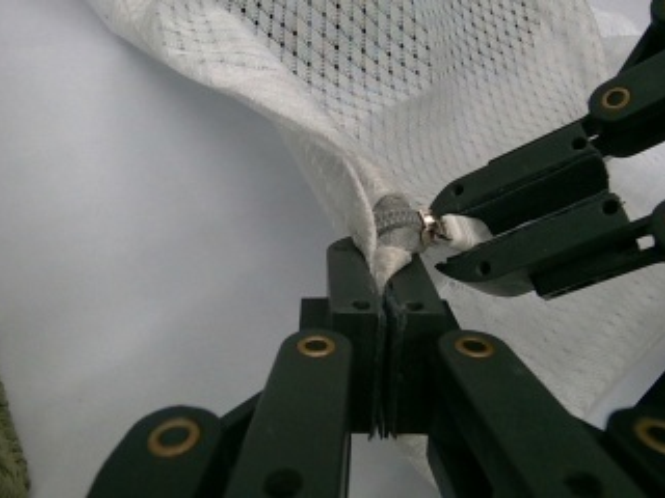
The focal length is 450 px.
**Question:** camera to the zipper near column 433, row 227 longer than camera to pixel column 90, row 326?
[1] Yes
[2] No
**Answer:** [2] No

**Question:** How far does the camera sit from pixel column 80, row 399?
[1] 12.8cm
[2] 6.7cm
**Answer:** [1] 12.8cm

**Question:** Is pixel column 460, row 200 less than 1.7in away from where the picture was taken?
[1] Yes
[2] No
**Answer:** [2] No

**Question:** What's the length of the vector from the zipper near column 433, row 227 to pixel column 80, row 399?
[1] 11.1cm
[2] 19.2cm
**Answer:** [1] 11.1cm

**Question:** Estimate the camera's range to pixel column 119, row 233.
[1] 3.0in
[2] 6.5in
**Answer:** [2] 6.5in

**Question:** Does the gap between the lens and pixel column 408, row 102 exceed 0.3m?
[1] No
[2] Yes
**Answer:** [1] No

